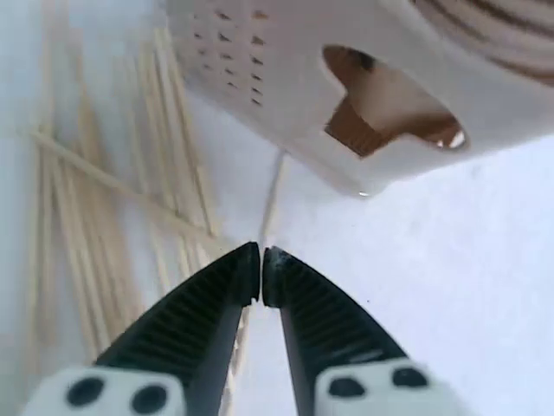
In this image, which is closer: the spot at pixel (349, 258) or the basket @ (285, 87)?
The basket @ (285, 87) is closer to the camera.

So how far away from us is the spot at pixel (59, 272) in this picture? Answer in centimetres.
Somewhere near 21.5 cm.

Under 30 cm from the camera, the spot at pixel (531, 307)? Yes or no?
yes

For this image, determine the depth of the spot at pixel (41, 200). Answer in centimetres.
Depth: 21.8 cm.

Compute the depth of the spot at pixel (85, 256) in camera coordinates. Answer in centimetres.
I'd estimate 21.6 cm.

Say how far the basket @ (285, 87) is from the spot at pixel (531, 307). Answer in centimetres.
Straight line: 19.2 cm.

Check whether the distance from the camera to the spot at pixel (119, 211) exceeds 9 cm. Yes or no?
yes

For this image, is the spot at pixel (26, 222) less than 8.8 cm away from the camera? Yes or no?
no

